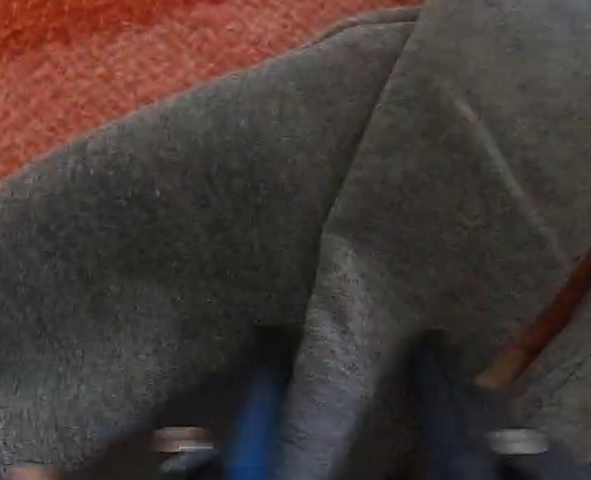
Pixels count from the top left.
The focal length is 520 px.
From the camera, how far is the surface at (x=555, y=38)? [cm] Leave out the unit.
12.5
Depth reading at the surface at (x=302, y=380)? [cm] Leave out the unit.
10.0
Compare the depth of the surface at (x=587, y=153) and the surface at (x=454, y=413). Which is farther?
surface at (x=587, y=153)
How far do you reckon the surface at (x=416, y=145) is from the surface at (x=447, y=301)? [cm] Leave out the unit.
3.6
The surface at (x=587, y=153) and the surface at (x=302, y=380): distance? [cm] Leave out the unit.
9.2
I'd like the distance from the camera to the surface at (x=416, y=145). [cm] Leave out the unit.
11.1
